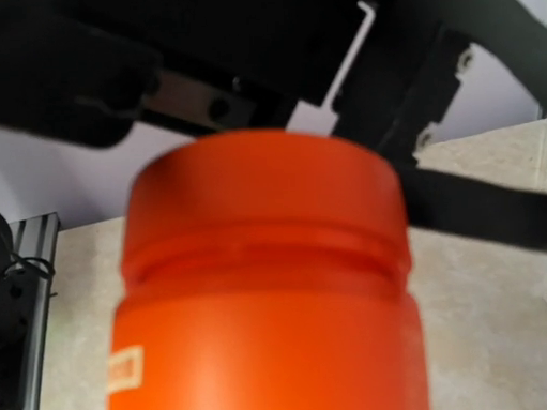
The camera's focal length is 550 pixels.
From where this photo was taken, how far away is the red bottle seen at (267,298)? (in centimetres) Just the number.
6.5
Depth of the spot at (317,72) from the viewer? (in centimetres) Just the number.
11.7
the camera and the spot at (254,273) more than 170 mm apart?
no
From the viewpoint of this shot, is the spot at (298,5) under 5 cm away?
no
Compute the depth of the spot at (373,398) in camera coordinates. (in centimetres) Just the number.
6.3
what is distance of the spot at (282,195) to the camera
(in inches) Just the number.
2.8
